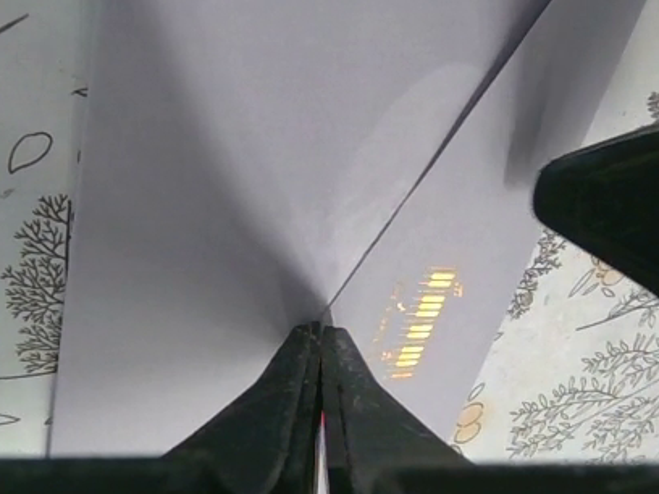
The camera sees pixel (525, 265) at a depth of 0.179 m.
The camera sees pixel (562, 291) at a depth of 0.192 m.
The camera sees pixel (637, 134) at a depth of 0.129 m.
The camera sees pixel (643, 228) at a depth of 0.131 m.
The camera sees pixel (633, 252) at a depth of 0.133 m.
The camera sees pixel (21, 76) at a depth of 0.106 m.
